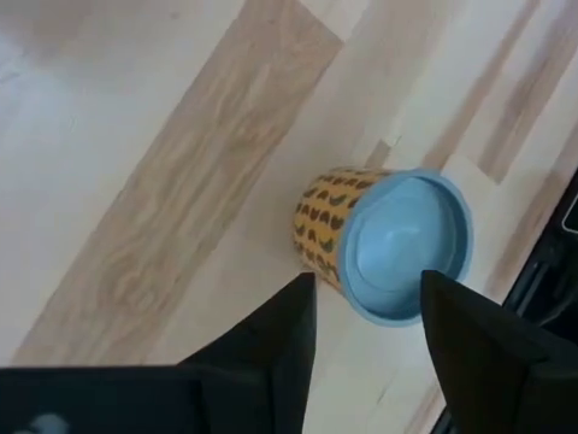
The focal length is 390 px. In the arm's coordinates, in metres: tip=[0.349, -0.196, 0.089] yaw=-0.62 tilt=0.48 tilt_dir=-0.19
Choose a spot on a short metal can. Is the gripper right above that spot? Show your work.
Short metal can: pixel (383, 246)
Spot straight below the gripper: (262, 227)
Offset right in the picture ≈ 0.043 m
Offset up in the picture ≈ -0.003 m
Picture right, in the arm's axes = (cos(yaw), sin(yaw)) = (cos(-0.62), sin(-0.62)) = (0.814, -0.581)
Picture up, in the arm's axes = (-sin(yaw), cos(yaw)) = (0.581, 0.814)
Move = offset right × picture right + offset up × picture up = 0.043 × (0.814, -0.581) + (-0.003) × (0.581, 0.814) = (0.033, -0.027) m
Goal = tip + move = (0.349, -0.196) + (0.033, -0.027) = (0.382, -0.223) m
Length of the move = √(0.033² + (-0.027)²) = 0.043 m
Lined up (within 0.02 m)? 0.043 ≥ 0.02, so no
